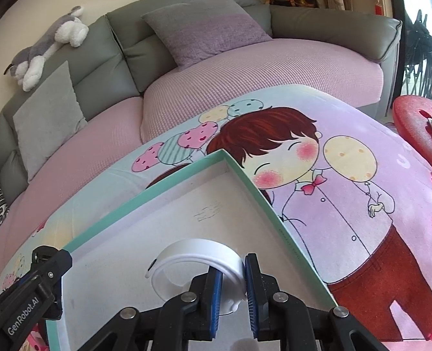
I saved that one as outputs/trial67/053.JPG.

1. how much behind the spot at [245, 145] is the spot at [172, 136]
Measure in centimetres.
about 8.1 cm
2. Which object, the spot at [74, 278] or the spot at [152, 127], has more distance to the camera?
the spot at [152, 127]
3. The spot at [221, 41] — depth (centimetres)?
about 64.4 cm
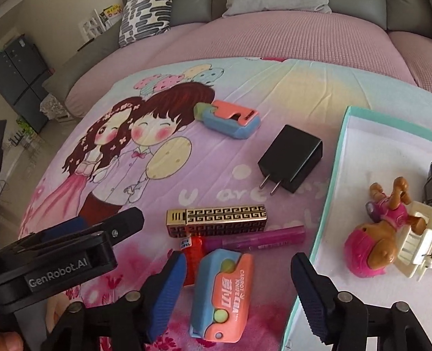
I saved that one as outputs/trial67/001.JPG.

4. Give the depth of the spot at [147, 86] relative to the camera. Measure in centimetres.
about 40.6 cm
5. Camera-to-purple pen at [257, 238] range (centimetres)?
about 15.4 cm
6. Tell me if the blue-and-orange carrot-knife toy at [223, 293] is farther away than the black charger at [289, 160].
no
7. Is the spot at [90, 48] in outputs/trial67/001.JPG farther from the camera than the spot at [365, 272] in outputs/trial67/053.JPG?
yes
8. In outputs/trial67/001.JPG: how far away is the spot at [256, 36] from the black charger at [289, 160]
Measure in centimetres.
about 43.4 cm
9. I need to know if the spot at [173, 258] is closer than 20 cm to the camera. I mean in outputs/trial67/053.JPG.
yes
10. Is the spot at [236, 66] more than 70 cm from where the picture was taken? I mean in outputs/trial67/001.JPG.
no
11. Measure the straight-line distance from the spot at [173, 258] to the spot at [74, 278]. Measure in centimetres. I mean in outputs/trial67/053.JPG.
about 21.1 cm
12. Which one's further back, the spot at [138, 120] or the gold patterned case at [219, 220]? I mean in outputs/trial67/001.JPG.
the spot at [138, 120]
